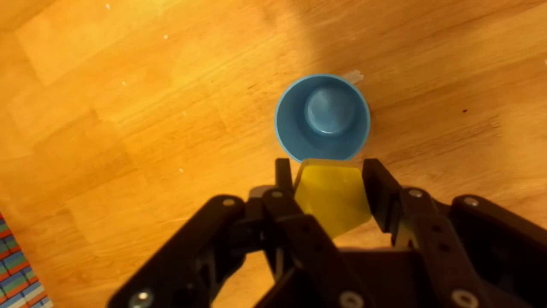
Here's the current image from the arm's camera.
Tell me whether the yellow block seen at [333, 200] is closer to the camera than the cup seen at [323, 117].
=> yes
For the point at [330, 233] and the point at [377, 81], whose distance to the camera is larger?
=> the point at [377, 81]
Report the point-to-point distance between the point at [330, 233] and the yellow block seen at [333, 200]. (Unit: cm)
=> 1.6 centimeters
Taking 20 centimeters as the threshold, is the point at [528, 90] beyond it from the camera?
=> yes
